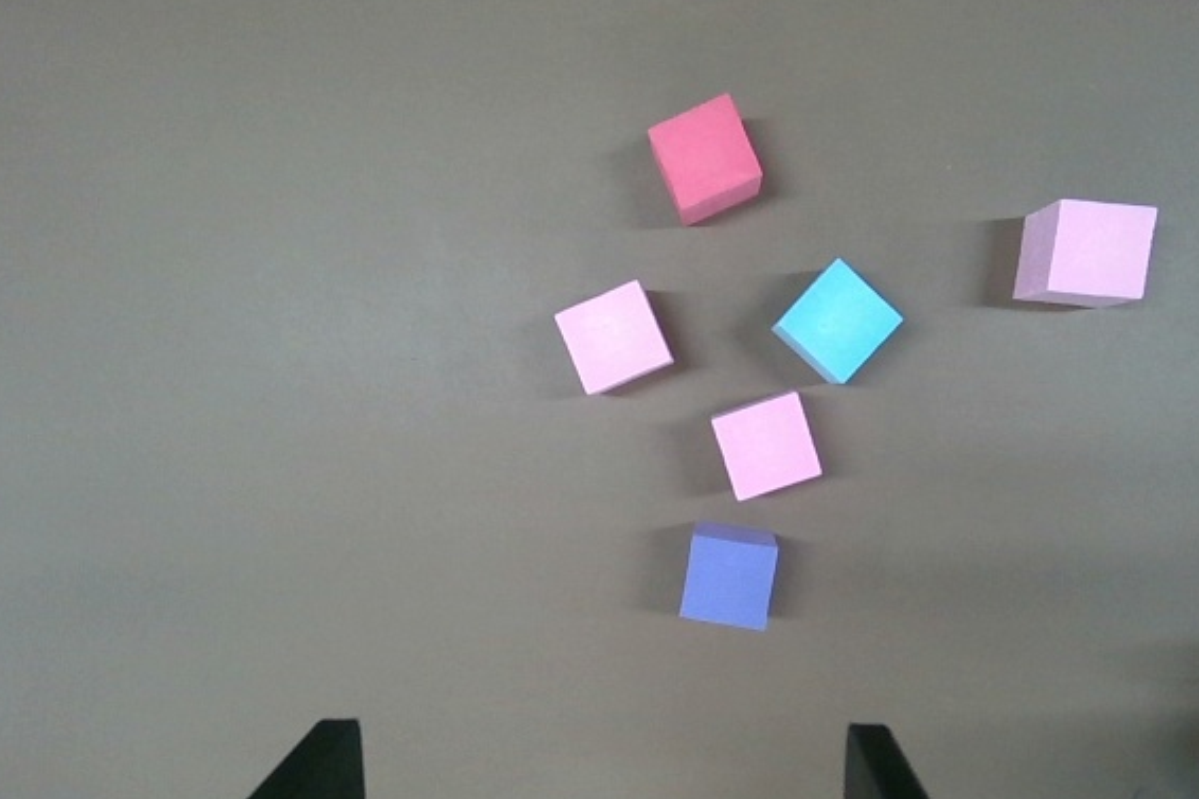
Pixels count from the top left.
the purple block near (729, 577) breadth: 6.2 centimetres
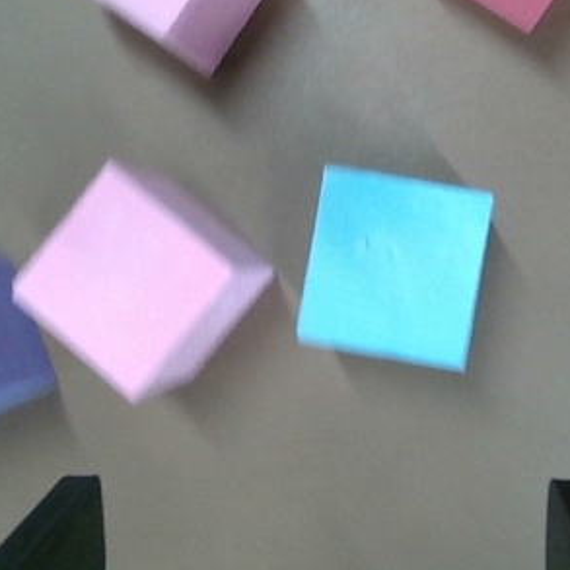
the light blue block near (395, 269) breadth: 6.0 centimetres
